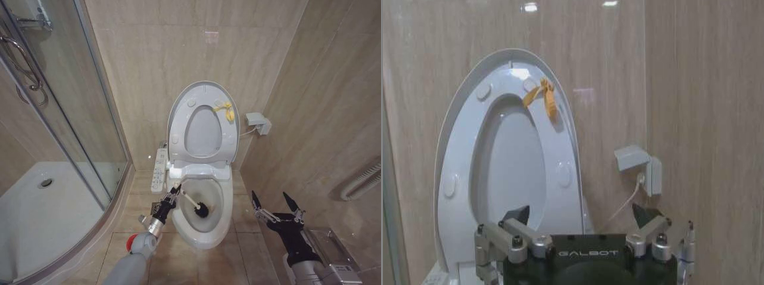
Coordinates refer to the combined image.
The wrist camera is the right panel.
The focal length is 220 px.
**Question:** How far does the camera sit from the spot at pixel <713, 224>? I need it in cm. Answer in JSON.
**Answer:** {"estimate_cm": 50.0}

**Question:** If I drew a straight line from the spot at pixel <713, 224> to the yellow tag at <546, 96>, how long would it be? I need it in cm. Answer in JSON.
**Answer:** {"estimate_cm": 46.7}

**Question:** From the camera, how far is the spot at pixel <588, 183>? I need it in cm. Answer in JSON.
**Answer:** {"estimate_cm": 91.5}

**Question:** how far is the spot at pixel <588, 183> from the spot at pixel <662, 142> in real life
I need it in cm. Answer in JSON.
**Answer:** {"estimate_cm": 32.4}

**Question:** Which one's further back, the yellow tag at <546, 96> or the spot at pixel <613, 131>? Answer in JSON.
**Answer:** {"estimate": "spot at pixel <613, 131>"}

